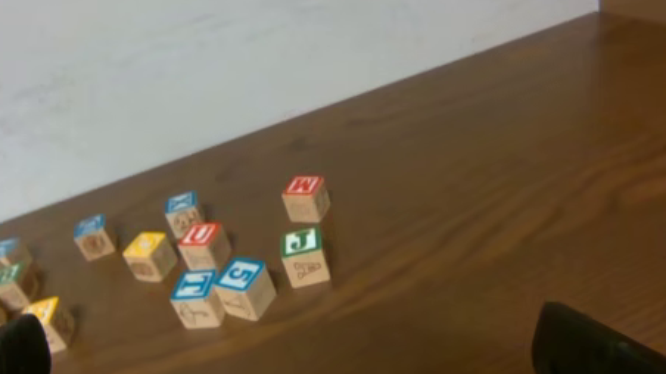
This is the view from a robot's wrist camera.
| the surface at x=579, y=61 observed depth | 570 millimetres |
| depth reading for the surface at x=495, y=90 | 557 millimetres |
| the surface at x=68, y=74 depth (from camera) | 526 millimetres |
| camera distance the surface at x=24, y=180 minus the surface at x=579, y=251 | 232 millimetres |
